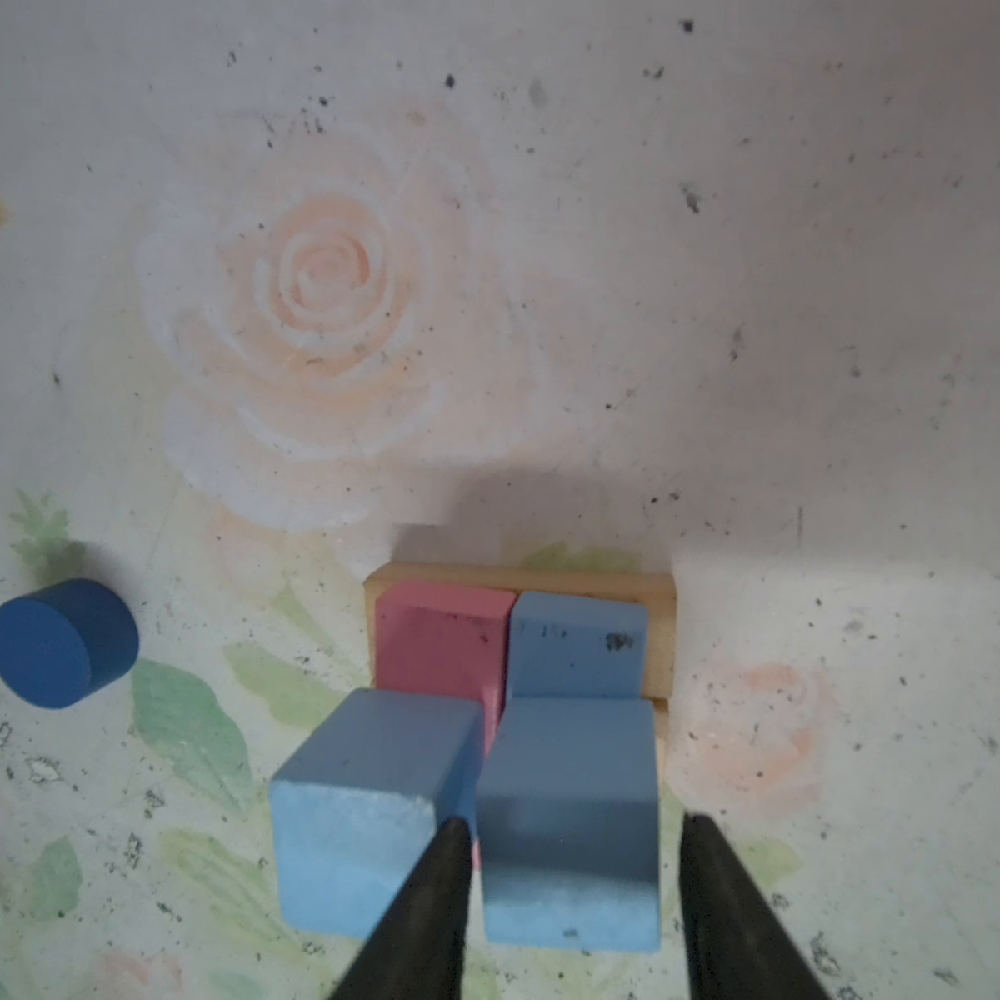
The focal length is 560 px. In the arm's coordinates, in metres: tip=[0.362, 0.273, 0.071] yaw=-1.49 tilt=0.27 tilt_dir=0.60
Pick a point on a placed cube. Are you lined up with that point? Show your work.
Placed cube: at (577, 640)
Spot straight below the gripper: (569, 851)
Error right in the picture ~ -0.002 m
Error up in the picture ~ 0.023 m
Picture right, in the arm's axes = (cos(yaw), sin(yaw)) = (cos(-1.49), sin(-1.49)) = (0.081, -0.997)
Picture up, in the arm's axes = (-sin(yaw), cos(yaw)) = (0.997, 0.081)
Move = error right * picture right + error up * picture up = -0.002 * (0.081, -0.997) + 0.023 * (0.997, 0.081) = (0.023, 0.004) m
New position = tip + move = (0.362, 0.273) + (0.023, 0.004) = (0.385, 0.277) m
Distance to move = sqrt(0.023**2 + 0.004**2) = 0.023 m
Lined up (within 0.02 m)? 0.023 >= 0.02, so no
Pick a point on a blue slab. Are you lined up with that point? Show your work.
Blue slab: at (372, 782)
Spot straight below the gripper: (569, 851)
Error right in the picture ~ -0.034 m
Error up in the picture ~ 0.010 m
Picture right, in the arm's axes = (cos(yaw), sin(yaw)) = (cos(-1.49), sin(-1.49)) = (0.081, -0.997)
Picture up, in the arm's axes = (-sin(yaw), cos(yaw)) = (0.997, 0.081)
Move = error right * picture right + error up * picture up = -0.034 * (0.081, -0.997) + 0.010 * (0.997, 0.081) = (0.007, 0.035) m
New position = tip + move = (0.362, 0.273) + (0.007, 0.035) = (0.369, 0.308) m
Distance to move = sqrt(0.007**2 + 0.035**2) = 0.036 m
Lined up (within 0.02 m)? 0.036 >= 0.02, so no
